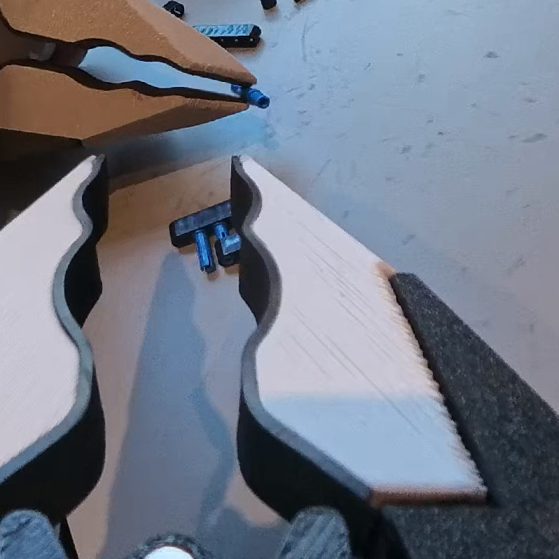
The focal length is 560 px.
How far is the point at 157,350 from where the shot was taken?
0.194m

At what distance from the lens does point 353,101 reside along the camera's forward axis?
8.90 inches

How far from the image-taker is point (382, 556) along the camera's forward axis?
7.1 centimetres

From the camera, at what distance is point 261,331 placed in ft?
0.301

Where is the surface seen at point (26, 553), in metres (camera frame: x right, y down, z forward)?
(-0.026, 0.027, 0.056)

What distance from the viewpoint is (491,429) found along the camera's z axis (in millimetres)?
79

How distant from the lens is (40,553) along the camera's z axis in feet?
0.185

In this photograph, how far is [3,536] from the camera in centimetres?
5.7

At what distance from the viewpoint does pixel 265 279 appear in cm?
10.4

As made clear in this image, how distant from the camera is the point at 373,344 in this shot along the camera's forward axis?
0.088 metres
